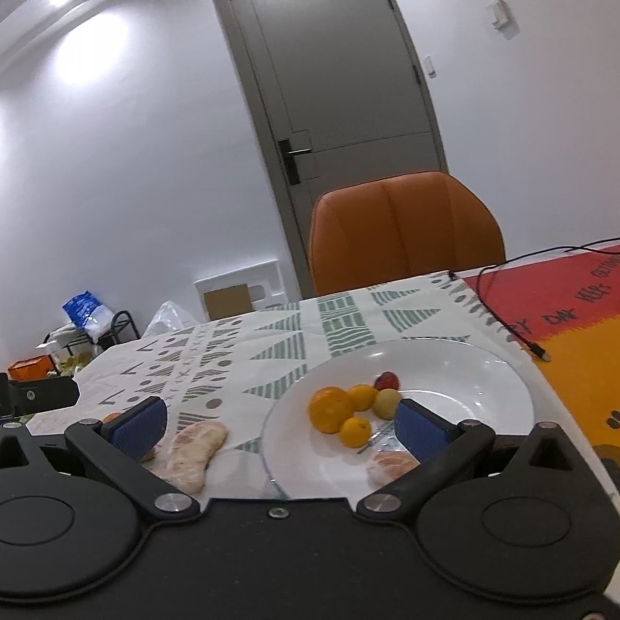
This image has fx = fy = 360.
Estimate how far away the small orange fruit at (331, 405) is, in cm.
29.1
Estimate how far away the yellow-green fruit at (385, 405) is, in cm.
29.0
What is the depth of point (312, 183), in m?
1.61
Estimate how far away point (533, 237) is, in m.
0.95
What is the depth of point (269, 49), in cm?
137.0
